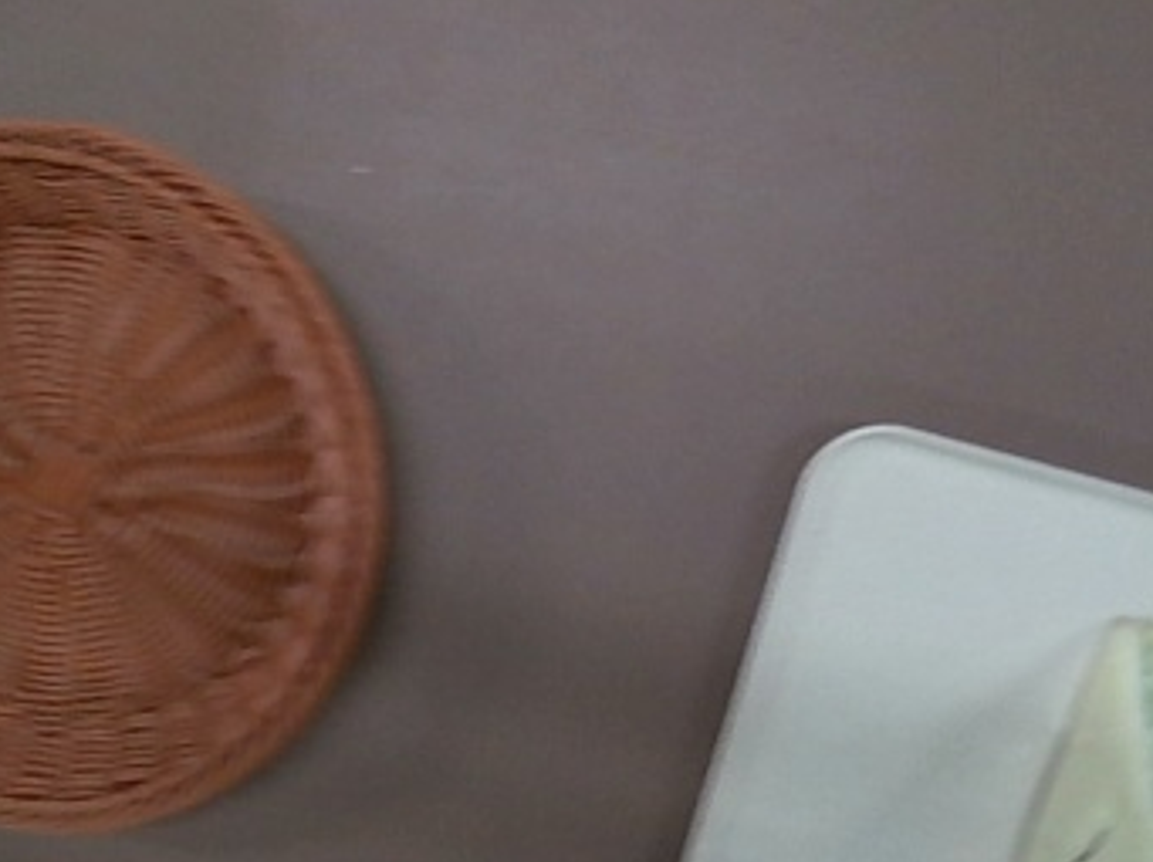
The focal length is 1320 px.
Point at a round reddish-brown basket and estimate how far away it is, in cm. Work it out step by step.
Pixel: (49, 454)
Edges: (45, 126), (45, 826)
Size in pixels = 826 - 126 = 700 px
Real size ≈ 28.8 cm
Distance = focal length · real size / size in pixels = 1320 · 28.8 / 700 = 54.3 cm
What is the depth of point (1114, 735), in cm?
56.5
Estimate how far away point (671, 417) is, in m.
0.565
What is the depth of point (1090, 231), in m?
0.539
